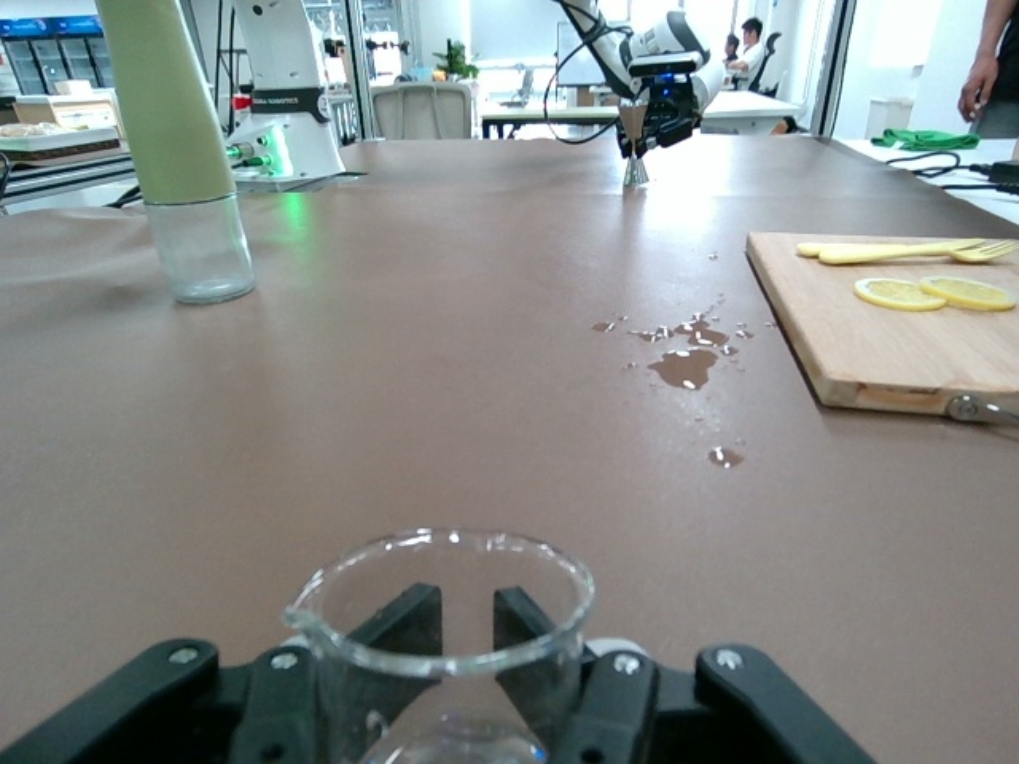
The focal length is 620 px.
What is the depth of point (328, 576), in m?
0.134
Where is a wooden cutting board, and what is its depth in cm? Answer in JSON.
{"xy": [868, 357], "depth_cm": 34.8}
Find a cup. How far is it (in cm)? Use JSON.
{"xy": [443, 635], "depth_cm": 14.7}
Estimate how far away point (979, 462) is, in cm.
28.5
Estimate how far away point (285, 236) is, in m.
0.721
